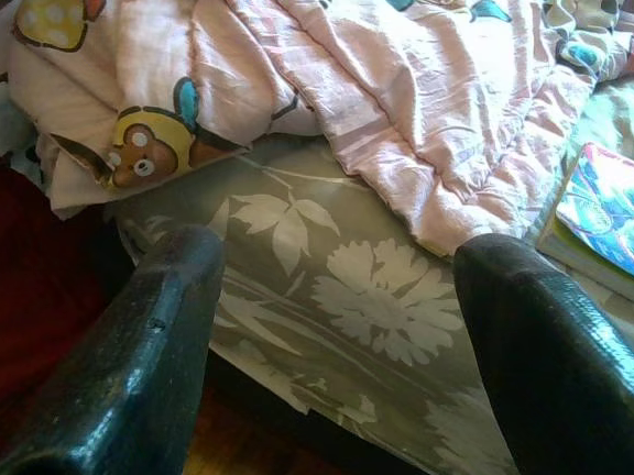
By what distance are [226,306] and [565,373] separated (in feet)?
1.201

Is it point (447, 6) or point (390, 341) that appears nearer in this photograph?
point (390, 341)

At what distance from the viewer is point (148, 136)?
0.968ft

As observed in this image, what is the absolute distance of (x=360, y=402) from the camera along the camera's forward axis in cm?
40.6

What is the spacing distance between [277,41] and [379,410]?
0.326 m

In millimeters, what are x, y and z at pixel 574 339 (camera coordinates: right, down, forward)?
(36, 14, 61)

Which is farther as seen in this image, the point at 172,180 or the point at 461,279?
the point at 172,180

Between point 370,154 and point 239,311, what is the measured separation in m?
0.186

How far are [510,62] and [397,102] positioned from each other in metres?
0.153

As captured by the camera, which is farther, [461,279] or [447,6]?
[447,6]

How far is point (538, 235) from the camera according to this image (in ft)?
1.034

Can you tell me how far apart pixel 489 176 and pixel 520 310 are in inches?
10.87

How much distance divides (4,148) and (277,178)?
24.4 cm

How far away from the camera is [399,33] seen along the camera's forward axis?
0.383 metres

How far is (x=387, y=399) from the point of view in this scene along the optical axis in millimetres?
382

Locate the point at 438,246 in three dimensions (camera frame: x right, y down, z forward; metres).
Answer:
(0.081, 0.006, 0.295)

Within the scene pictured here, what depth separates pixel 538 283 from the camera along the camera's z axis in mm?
71

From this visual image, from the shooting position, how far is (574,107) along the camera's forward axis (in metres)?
0.403

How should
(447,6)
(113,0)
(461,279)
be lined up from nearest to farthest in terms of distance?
(461,279) < (113,0) < (447,6)

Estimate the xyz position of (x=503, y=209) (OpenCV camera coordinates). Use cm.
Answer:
(12.9, -1.9, 30.5)

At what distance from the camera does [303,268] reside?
0.335 meters

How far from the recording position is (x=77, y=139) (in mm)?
323

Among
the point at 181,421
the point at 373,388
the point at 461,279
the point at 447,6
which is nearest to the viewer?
the point at 181,421
